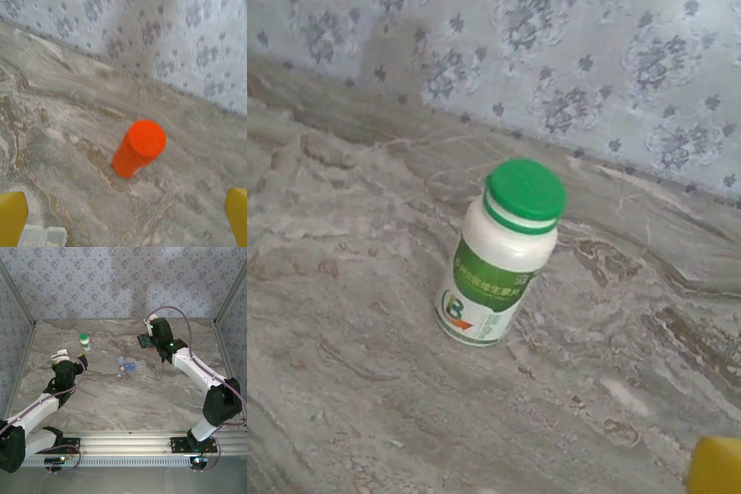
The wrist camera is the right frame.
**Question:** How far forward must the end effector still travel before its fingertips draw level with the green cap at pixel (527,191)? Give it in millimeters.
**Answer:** Roughly 181 millimeters ahead of the tips.

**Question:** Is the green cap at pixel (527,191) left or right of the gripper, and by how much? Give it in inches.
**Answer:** 1.8 inches to the right or so.

